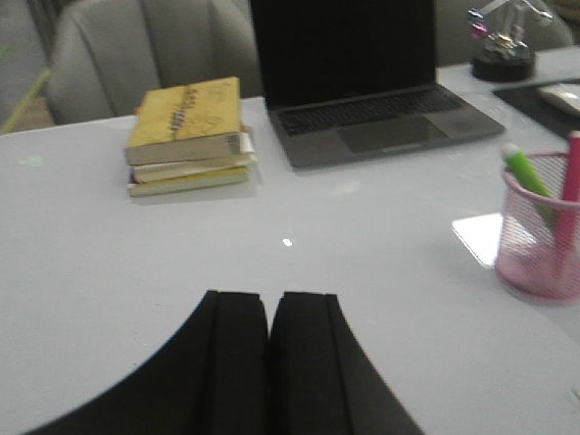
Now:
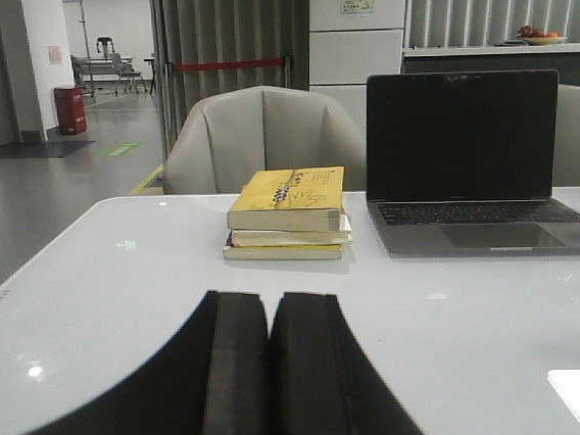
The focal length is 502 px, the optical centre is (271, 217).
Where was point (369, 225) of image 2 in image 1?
[271, 137]
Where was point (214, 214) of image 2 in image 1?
[110, 146]
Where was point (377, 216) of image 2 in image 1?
[278, 127]
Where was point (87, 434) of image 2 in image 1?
on the gripper
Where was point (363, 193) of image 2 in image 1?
[261, 100]
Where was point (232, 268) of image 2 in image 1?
[141, 206]
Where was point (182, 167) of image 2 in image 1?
[66, 89]
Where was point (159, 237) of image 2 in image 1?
[56, 180]
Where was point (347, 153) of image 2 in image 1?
[240, 50]
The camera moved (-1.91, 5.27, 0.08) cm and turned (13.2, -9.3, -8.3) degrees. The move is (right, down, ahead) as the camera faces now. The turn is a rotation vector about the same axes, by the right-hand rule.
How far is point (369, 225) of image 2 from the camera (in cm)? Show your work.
Match in image 1: (271, 137)
Lens distortion: small
Corrected for the turn = (271, 137) rotated by (-13.2, 9.3, 8.3) degrees = (356, 260)
Parallax in y = 260 − 225 = 35 px
Pixels from centre = 260 − 217 = 43 px
Depth = (focal length × move down − pixels from centre × move ahead) / parallax = (502 × 5.27 − 43 × 0.08) / 35 = (2645.54 − 3.44) / 35 = 2642.1 / 35 = 75.5 cm
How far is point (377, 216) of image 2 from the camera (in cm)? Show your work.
Match in image 1: (278, 127)
Lens distortion: small
Corrected for the turn = (278, 127) rotated by (-13.2, 9.3, 8.3) degrees = (364, 251)
Parallax in y = 251 − 216 = 35 px
Pixels from centre = 251 − 217 = 34 px
Depth = (focal length × move down − pixels from centre × move ahead) / parallax = (502 × 5.27 − 34 × 0.08) / 35 = (2645.54 − 2.72) / 35 = 2642.82 / 35 = 75.5 cm
